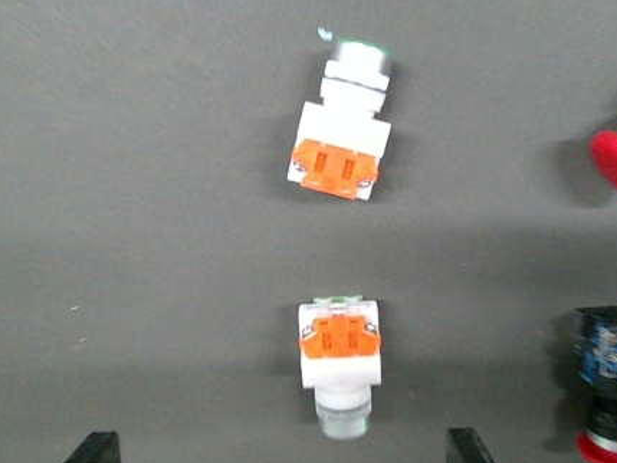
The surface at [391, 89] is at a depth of 255 millimeters.
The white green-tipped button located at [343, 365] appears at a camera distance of 253 millimeters.
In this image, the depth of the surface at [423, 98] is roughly 255 millimeters.
